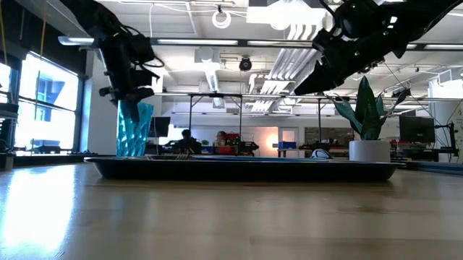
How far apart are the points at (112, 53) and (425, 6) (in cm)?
64.4
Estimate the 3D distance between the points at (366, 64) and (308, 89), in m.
0.115
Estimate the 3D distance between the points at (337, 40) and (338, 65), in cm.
9.4
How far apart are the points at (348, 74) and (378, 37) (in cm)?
8.1
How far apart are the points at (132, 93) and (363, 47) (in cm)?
50.9
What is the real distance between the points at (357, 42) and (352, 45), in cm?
1.2
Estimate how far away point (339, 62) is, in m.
0.412
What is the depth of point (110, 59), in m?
0.573
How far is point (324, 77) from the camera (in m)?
0.469
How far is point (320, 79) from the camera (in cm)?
48.5
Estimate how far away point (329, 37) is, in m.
0.466
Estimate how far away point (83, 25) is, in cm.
55.3
